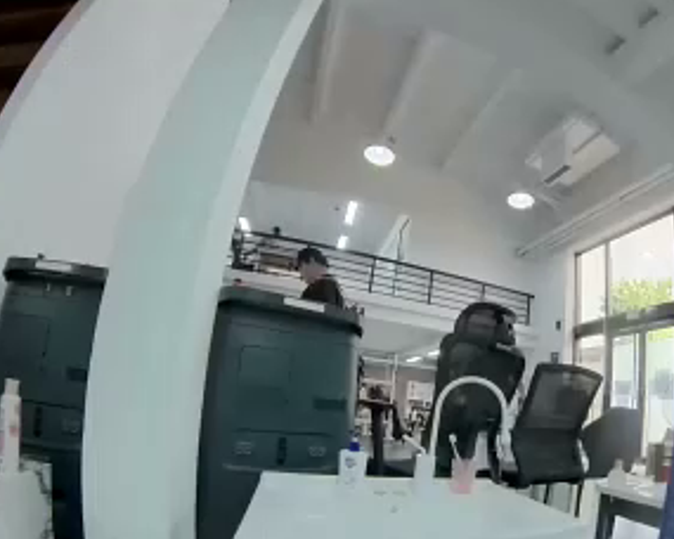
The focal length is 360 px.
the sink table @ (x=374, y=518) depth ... 0.61m
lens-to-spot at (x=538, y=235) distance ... 6.81m
